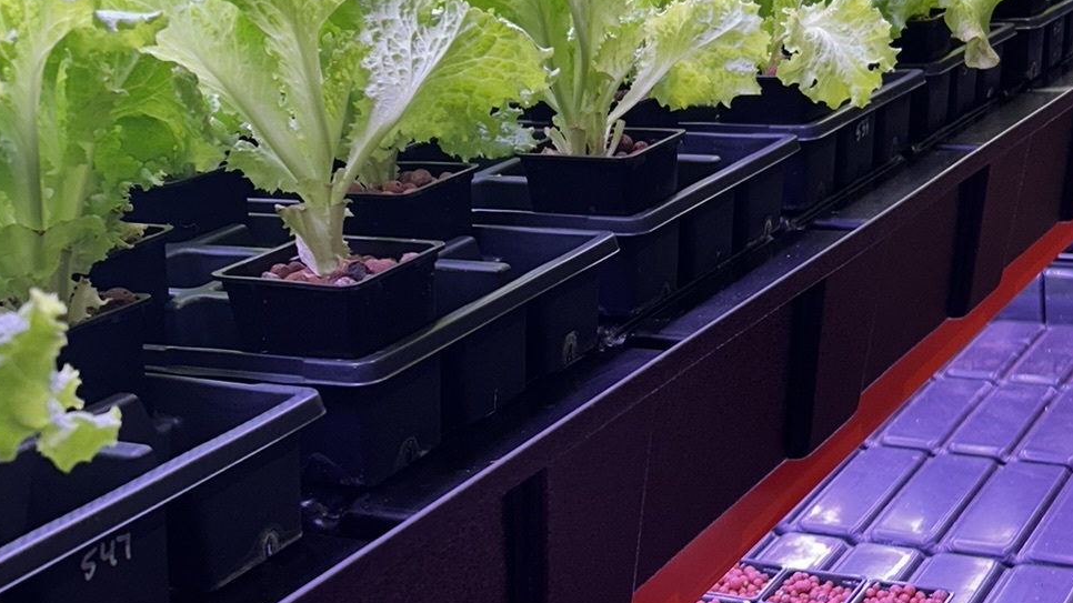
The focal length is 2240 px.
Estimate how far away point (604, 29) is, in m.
1.162
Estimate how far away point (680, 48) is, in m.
1.198
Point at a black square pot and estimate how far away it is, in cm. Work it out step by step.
Location: (333, 305)
Endpoints: (232, 314), (435, 291)
Apparent size = sqrt((435 - 232)**2 + (314 - 291)**2) = 204 px
Real size ~ 8.6 cm
Depth = focal length * real size / apparent size = 2240 * 8.6 / 204 = 94.4 cm
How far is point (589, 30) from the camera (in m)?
1.159
